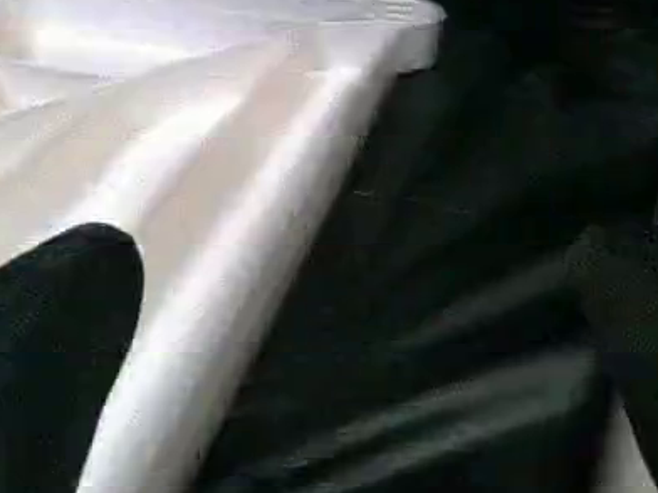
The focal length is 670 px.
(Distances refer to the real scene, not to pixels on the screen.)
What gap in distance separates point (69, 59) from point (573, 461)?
0.36 meters

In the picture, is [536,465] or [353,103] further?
[353,103]

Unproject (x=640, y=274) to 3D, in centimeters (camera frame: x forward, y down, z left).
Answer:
(8.6, 0.3, -3.9)

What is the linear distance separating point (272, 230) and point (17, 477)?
0.584 ft

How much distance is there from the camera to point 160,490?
17.2 centimetres

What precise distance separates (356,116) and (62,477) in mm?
279

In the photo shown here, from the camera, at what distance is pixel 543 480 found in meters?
0.18

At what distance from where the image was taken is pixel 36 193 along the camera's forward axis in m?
0.26

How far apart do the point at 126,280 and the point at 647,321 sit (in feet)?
0.22

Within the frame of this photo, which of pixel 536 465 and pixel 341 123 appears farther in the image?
pixel 341 123

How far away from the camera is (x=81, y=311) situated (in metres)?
0.08

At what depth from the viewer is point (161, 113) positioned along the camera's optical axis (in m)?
0.32

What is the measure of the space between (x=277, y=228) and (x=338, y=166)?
68 millimetres

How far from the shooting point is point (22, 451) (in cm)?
6.6

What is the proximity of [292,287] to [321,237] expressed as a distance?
0.104 ft

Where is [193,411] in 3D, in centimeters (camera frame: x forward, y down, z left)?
(18.6, 4.6, 3.7)

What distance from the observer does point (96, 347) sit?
0.270 feet

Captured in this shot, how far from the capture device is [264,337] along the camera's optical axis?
230 millimetres

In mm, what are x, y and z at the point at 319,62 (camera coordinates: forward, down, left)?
(368, -104, 5)

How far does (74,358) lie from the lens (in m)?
0.08
